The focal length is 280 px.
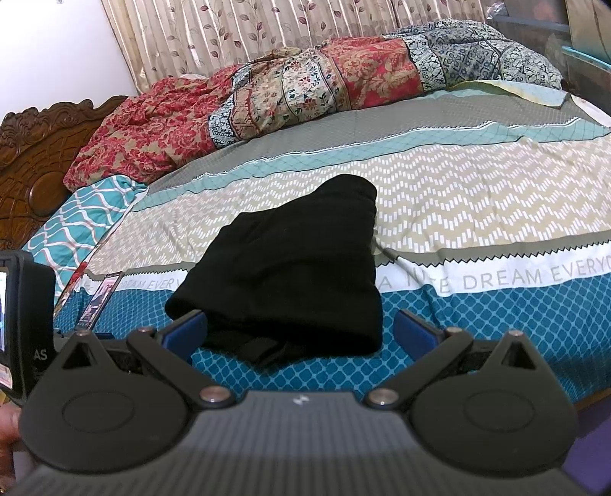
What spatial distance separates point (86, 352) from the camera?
0.067 m

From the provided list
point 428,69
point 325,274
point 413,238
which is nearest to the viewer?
point 325,274

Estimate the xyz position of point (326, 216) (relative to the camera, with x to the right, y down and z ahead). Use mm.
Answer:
(29, -29, 287)

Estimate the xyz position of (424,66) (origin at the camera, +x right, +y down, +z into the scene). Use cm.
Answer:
(35.4, -50.1, 63.1)

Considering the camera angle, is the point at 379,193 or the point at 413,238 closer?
the point at 413,238

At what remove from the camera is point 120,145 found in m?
0.908

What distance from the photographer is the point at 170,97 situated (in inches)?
42.14

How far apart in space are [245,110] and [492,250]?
763 mm

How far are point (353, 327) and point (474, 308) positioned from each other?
4.79 inches

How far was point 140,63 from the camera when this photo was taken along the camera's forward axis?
123.1 cm

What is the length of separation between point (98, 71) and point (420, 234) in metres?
1.723

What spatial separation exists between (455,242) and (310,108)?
61.2cm

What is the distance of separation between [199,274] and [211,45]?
4.718ft

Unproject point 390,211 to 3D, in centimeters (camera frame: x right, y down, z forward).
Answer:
(12.8, -4.6, 37.7)

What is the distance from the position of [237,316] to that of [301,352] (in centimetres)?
6.6

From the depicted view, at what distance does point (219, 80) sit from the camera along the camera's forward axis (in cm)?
101.8

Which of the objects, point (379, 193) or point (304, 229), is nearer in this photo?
point (304, 229)

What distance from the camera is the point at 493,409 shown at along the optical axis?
0.043 meters

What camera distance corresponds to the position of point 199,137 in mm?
829

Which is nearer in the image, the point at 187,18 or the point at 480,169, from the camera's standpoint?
the point at 480,169

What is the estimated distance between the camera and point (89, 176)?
0.864 meters

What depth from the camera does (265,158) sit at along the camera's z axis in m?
0.676

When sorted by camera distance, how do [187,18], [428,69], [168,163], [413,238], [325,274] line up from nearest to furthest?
[325,274], [413,238], [428,69], [168,163], [187,18]
